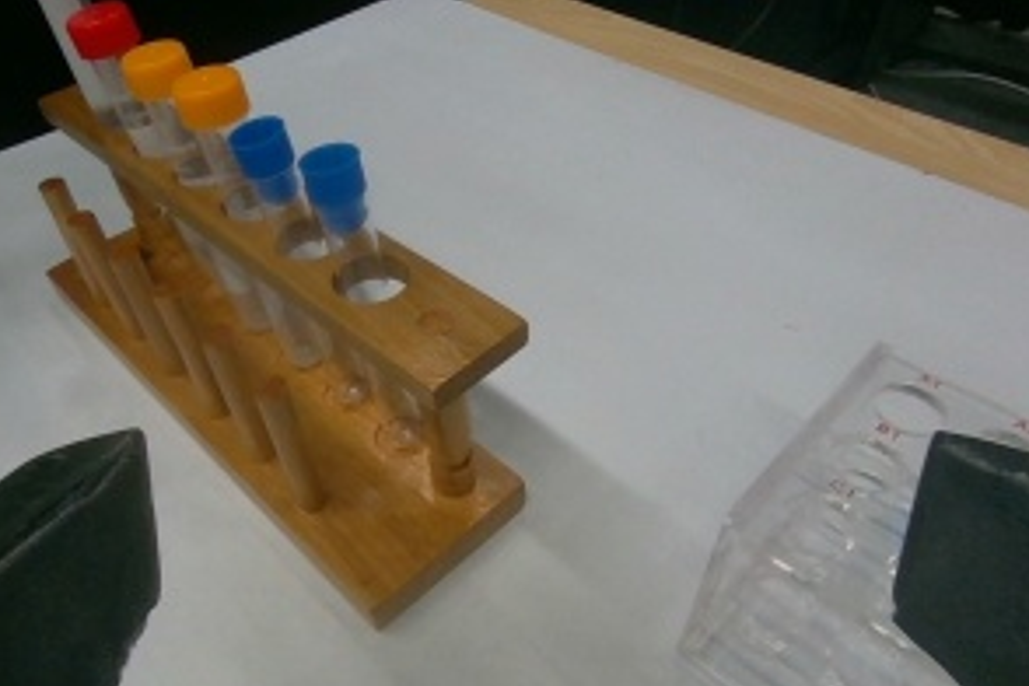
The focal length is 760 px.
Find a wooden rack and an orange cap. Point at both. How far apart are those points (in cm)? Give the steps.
Wooden rack: pixel (369, 474), depth ≈ 26.1 cm
Orange cap: pixel (215, 106), depth ≈ 21.9 cm
Gap in the image plane ≈ 11.6 cm
Depth gap = 26.1 - 21.9 = 4.2 cm
Distance = sqrt(gap in the image plane^2 + depth gap^2) = sqrt(11.6^2 + 4.2^2) = 12.3 cm
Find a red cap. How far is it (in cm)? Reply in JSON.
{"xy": [99, 43], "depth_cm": 24.8}
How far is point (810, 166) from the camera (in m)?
0.395
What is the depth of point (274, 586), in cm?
25.1
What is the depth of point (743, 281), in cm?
33.8
